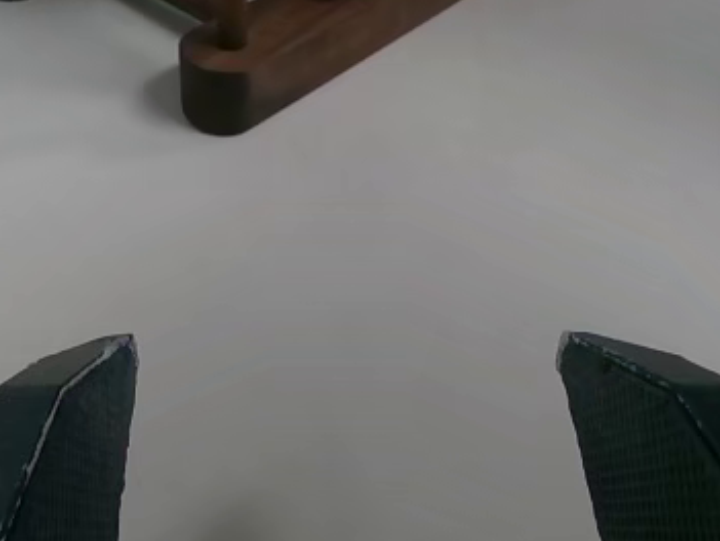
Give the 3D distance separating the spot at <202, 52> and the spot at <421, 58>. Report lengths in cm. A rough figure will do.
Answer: 8
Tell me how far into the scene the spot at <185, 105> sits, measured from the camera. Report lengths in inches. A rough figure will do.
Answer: 9
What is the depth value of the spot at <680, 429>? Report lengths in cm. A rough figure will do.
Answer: 8
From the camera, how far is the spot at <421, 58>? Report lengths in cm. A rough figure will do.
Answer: 27
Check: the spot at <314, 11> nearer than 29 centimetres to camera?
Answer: Yes.
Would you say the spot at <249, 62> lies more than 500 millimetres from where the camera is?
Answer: No.
